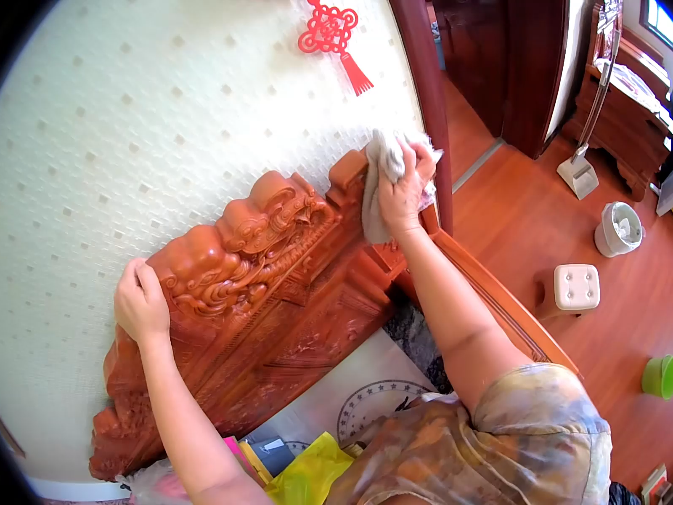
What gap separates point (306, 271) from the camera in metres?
0.41

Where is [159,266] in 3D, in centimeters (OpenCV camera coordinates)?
(-20.6, 1.4, 24.8)

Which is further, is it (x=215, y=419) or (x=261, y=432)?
(x=261, y=432)

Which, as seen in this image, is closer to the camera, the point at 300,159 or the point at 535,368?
the point at 535,368

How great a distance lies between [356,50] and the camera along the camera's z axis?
269 millimetres

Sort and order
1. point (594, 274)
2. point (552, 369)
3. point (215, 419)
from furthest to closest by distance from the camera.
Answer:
point (594, 274)
point (215, 419)
point (552, 369)

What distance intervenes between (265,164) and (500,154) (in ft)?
5.16

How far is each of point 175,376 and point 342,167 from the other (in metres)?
0.33

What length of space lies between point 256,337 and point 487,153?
161.9cm

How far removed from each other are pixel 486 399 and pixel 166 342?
0.34 m

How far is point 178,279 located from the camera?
0.25 metres

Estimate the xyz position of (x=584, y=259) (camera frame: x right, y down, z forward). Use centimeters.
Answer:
(137.8, 2.0, 94.2)

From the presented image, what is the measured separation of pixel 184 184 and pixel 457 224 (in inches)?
50.04

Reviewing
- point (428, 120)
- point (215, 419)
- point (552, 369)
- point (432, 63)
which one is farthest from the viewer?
point (215, 419)

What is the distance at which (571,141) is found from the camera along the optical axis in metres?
1.18

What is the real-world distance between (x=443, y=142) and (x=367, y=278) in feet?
1.18

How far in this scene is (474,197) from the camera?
1.26m

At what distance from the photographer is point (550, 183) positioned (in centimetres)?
112.3

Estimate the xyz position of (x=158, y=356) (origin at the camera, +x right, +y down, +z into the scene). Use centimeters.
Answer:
(-19.7, 10.9, 21.7)

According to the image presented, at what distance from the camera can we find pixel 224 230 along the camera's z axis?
283 millimetres

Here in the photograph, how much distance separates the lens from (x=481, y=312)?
27.7 centimetres

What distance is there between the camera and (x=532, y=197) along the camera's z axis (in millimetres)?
1135
